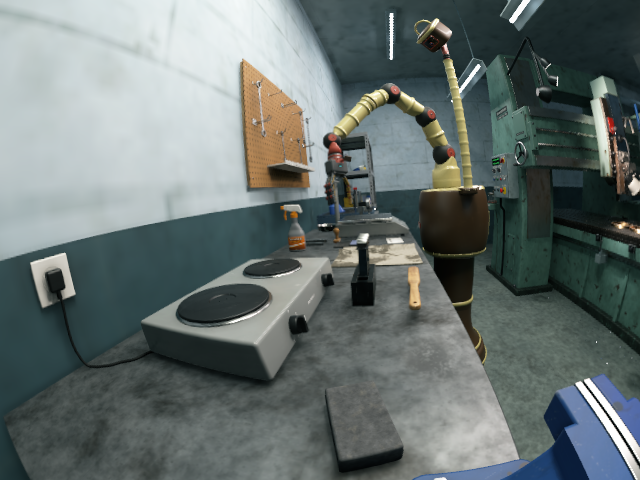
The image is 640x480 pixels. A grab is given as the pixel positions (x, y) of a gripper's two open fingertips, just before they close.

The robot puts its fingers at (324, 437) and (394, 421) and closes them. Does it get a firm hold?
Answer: Yes

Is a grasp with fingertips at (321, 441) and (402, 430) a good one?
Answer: Yes

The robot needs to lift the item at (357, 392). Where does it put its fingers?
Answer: [[321, 434], [395, 419]]

